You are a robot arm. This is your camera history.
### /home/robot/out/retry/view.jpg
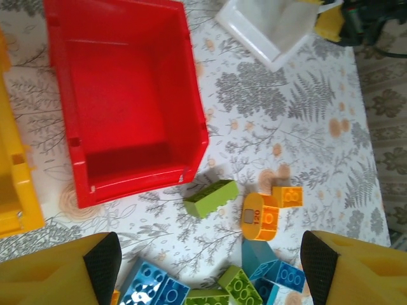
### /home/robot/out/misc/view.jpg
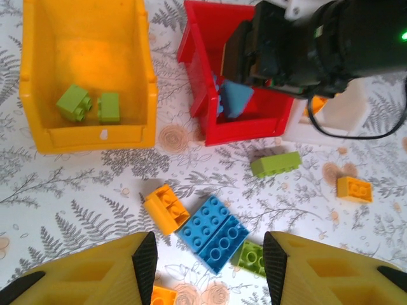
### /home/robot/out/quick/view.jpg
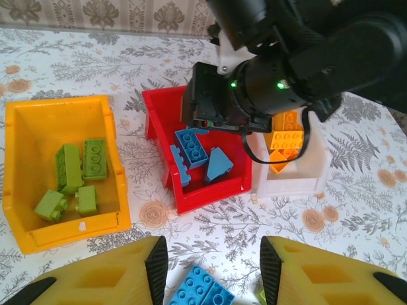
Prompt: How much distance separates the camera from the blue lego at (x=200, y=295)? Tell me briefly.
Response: Somewhere near 31 centimeters.

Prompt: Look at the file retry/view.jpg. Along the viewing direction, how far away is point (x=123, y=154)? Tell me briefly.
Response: 27 centimeters or so.

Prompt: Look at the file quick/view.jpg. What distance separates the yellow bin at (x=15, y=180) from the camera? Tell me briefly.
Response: I'd say 28 centimeters.

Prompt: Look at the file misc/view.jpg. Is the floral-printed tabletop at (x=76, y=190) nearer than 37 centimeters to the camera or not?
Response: yes

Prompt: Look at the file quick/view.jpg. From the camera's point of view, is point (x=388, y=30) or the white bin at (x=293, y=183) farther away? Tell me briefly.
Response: Probably the white bin at (x=293, y=183).

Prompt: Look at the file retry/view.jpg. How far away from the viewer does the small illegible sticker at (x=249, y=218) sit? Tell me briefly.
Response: Close to 33 centimeters.

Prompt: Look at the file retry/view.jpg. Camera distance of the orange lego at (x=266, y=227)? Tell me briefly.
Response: Roughly 32 centimeters.

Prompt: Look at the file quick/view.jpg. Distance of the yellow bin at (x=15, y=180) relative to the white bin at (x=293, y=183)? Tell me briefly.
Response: That's roughly 37 centimeters.

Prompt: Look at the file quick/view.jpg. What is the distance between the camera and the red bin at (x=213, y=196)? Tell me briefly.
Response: Approximately 37 centimeters.

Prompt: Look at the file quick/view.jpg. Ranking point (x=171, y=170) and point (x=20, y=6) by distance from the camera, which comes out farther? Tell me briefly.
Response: Point (x=20, y=6) is further away.

